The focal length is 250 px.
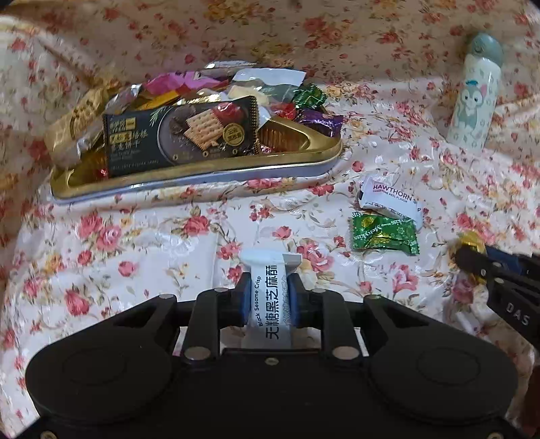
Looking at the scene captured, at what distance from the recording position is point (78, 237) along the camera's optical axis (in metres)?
0.18

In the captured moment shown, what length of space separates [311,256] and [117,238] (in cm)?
16.0

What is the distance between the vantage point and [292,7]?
8.64 inches

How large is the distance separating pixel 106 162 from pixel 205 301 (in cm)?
17.2

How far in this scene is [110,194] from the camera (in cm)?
18.8

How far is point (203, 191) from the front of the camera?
0.20 meters

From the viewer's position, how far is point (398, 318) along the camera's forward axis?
8.0 cm

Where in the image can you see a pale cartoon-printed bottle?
[474, 98]

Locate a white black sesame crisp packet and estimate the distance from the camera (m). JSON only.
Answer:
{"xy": [270, 304], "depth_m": 0.121}

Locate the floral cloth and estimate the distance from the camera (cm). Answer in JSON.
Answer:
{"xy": [134, 242], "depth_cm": 18.3}

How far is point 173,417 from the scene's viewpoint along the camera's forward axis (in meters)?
0.04

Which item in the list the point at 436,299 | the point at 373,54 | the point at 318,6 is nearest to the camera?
the point at 436,299

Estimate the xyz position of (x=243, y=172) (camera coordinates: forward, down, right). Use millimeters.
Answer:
(200, -38, -23)

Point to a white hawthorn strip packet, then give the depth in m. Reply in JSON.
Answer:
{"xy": [387, 201], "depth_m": 0.205}

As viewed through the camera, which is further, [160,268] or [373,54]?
[373,54]

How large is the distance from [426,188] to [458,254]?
8.7 centimetres

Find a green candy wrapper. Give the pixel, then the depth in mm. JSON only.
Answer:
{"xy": [385, 235], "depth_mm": 181}

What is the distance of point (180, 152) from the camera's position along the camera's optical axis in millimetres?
191

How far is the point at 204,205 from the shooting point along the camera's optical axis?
8.23 inches

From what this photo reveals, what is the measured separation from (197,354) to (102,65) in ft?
1.25

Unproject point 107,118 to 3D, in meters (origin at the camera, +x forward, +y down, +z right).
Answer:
(0.174, -0.090, -0.147)

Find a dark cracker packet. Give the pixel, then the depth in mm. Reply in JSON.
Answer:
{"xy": [183, 135], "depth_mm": 189}

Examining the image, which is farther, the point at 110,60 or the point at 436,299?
the point at 110,60
